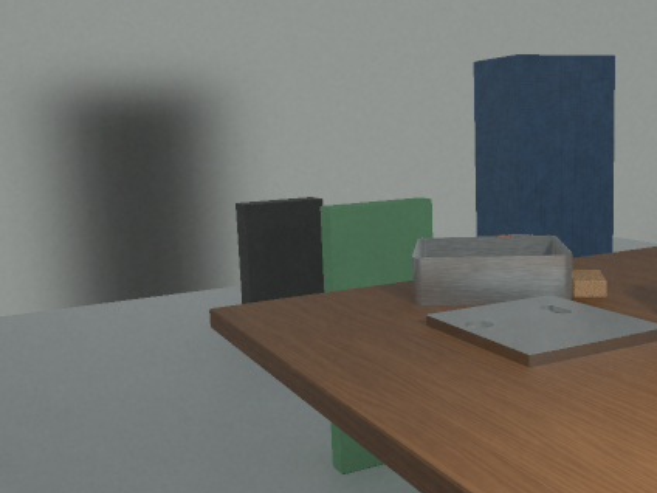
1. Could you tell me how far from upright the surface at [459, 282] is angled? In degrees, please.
0°
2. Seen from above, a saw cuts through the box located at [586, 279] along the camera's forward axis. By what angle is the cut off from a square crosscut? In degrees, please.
77°
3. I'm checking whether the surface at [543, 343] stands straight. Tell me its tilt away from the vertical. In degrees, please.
89°
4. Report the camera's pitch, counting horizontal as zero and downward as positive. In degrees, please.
9°
